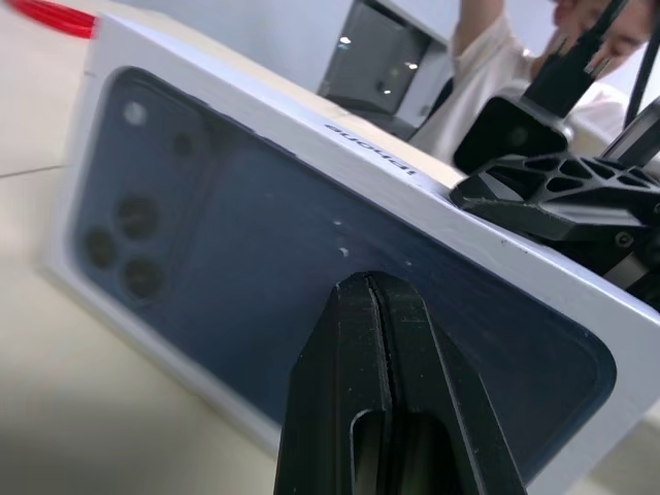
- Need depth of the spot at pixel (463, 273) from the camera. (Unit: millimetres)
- In this image, the depth of the spot at pixel (463, 273) is roughly 100 millimetres.
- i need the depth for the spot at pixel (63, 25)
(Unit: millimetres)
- Looking through the camera, the spot at pixel (63, 25) is about 409 millimetres away.
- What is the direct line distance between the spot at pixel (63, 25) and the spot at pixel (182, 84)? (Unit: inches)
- The estimated distance from the spot at pixel (182, 84) to the spot at pixel (63, 25) is 16.6 inches.
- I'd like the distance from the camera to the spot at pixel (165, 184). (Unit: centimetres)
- The spot at pixel (165, 184) has a depth from the camera of 12.2 centimetres.
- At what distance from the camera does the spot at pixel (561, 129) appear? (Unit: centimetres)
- From the viewpoint of this photo, the spot at pixel (561, 129) is 16.2 centimetres away.
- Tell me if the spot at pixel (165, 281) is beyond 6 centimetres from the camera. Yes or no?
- yes
